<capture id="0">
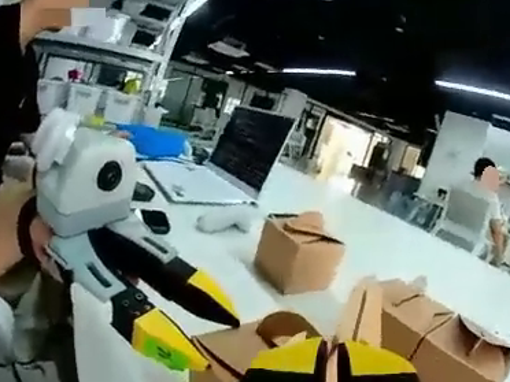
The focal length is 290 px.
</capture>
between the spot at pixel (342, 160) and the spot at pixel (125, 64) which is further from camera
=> The spot at pixel (342, 160)
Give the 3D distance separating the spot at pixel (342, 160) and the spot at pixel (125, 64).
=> 3.94 meters
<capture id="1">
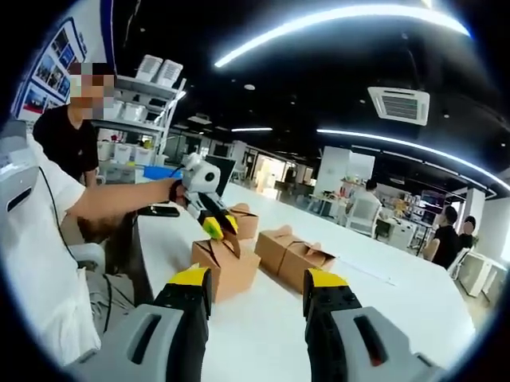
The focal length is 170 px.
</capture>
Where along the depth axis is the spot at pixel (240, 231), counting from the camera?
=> 0.54 meters
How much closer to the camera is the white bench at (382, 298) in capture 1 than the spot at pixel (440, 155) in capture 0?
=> 4.04 meters
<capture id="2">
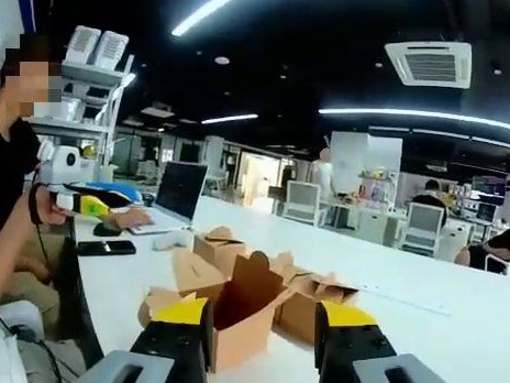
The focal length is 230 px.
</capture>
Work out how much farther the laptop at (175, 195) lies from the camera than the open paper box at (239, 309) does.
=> 0.66 meters
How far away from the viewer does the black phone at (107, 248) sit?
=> 0.51 meters
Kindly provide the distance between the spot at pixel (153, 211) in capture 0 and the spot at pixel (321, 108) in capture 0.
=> 4.96 meters
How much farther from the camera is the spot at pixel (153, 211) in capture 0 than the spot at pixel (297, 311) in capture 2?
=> 0.21 meters
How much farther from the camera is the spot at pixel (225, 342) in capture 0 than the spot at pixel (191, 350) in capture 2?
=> 0.11 meters
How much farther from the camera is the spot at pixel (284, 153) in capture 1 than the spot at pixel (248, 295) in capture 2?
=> 4.87 meters
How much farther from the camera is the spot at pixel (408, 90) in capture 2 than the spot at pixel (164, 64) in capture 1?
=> 0.98 meters
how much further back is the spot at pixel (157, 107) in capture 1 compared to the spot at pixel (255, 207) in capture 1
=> 1.59 meters
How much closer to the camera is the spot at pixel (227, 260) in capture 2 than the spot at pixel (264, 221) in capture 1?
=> 0.31 meters
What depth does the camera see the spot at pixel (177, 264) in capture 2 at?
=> 0.34 meters
